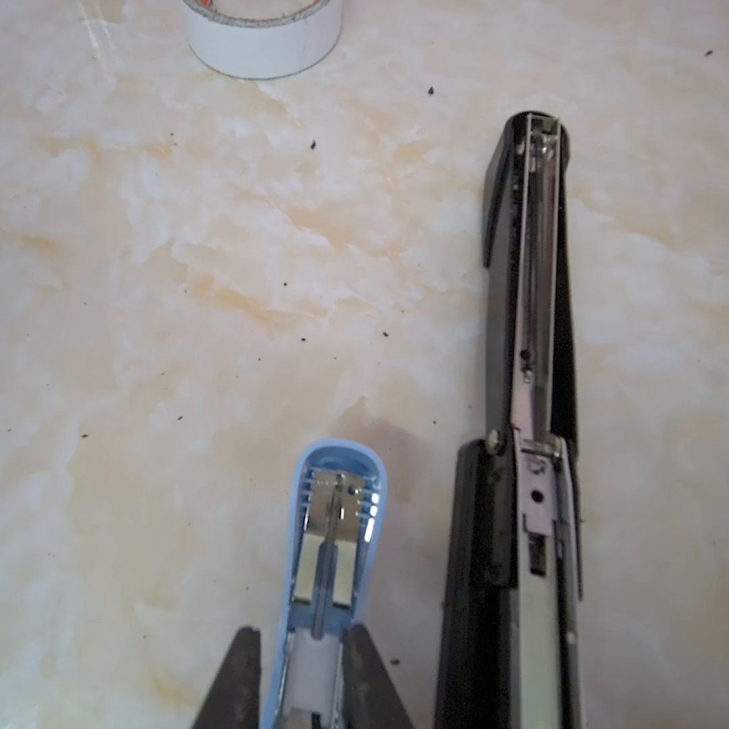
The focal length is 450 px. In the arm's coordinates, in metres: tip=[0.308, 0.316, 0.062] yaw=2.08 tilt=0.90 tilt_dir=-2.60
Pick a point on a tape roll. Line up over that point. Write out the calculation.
Tape roll: pixel (264, 31)
Going straight down, the gripper lands at: (299, 641)
Offset right in the image: about -0.015 m
Offset up in the image: about 0.254 m
Image right, in the arm's axes = (cos(yaw), sin(yaw)) = (cos(2.08), sin(2.08)) = (-0.487, 0.873)
Image up, in the arm's axes = (-sin(yaw), cos(yaw)) = (-0.873, -0.487)
Move = offset right * image right + offset up * image up = -0.015 * (-0.487, 0.873) + 0.254 * (-0.873, -0.487) = (-0.214, -0.137) m
New position = tip + move = (0.308, 0.316) + (-0.214, -0.137) = (0.094, 0.179) m
Length of the move = sqrt((-0.214)^2 + (-0.137)^2) = 0.254 m
Lined up already (within 0.02 m)? 0.254 >= 0.02, so no
